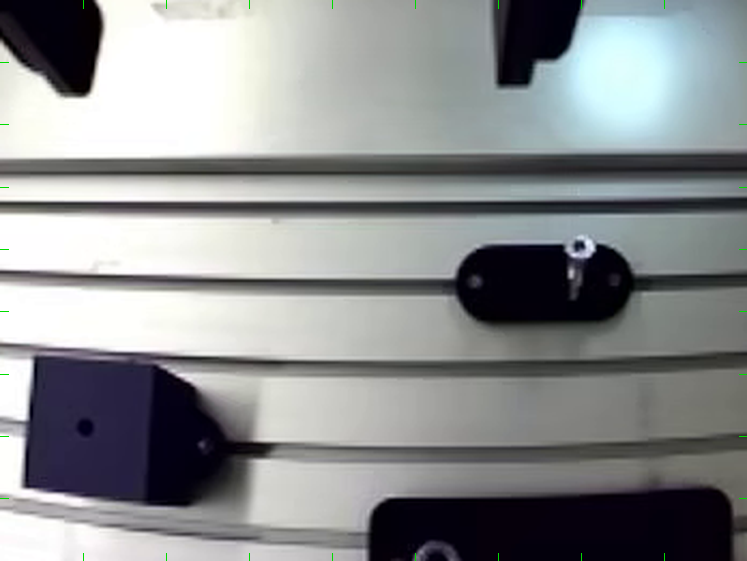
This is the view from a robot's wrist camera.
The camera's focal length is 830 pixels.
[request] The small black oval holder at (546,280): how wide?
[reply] The real width of the small black oval holder at (546,280) is roughly 0.046m.
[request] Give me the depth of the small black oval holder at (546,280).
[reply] The camera sees the small black oval holder at (546,280) at a depth of 0.466m.
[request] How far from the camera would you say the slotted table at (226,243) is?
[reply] From where the picture was taken, the slotted table at (226,243) is about 0.502m away.
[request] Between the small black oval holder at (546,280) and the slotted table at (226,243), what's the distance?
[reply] The slotted table at (226,243) lies at a distance from the small black oval holder at (546,280) of about 0.198m.
